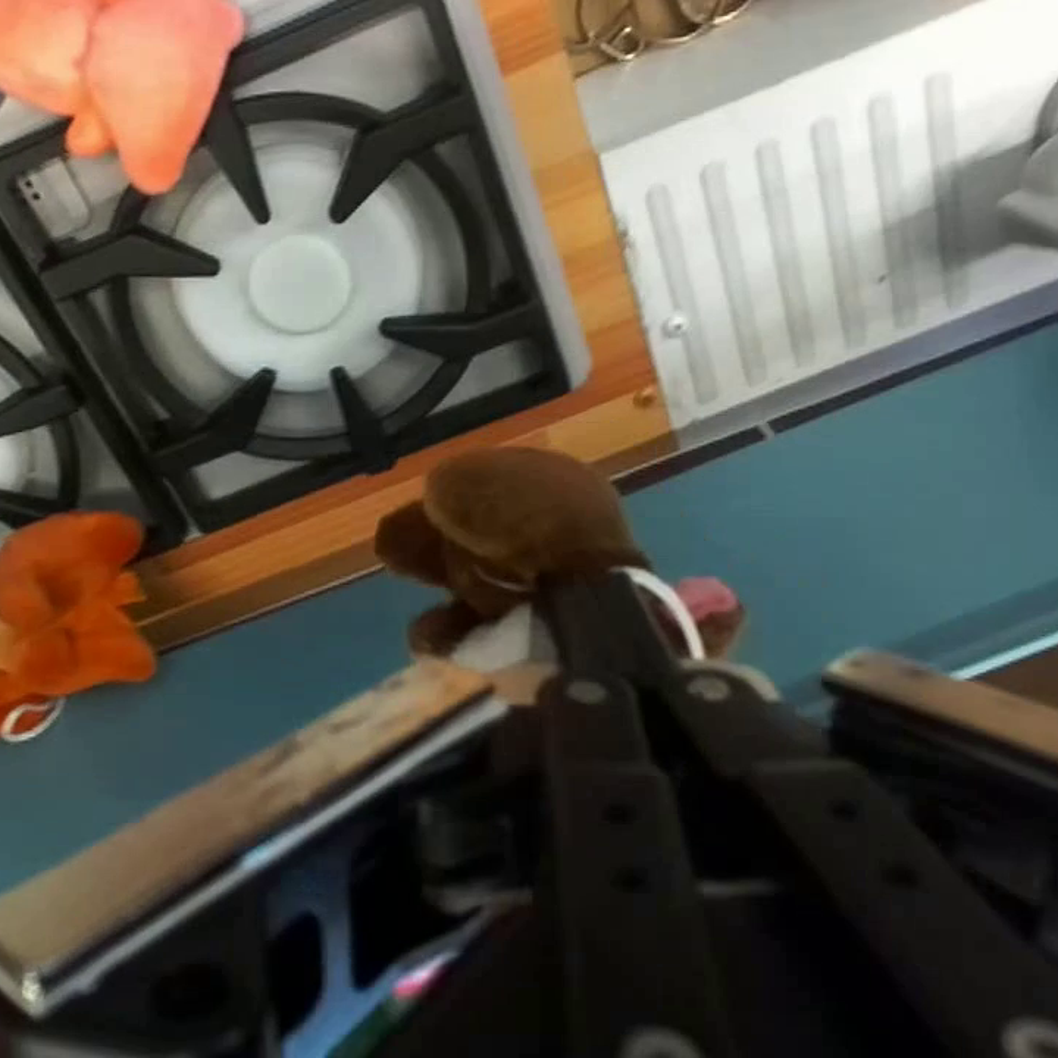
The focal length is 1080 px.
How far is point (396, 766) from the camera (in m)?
0.111
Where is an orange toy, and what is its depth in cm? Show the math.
Position in the image: (65, 585)
Opposite edges: (44, 521), (62, 695)
Span in the image = sqrt((62 - 44)^2 + (695 - 521)^2) = 175 px
Physical span ≈ 6.0 cm
Distance from the camera = focal length * physical span / span in the image = 1080 * 6.0 / 175 = 37.0 cm
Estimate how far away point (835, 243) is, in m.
0.357
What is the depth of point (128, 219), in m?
0.306
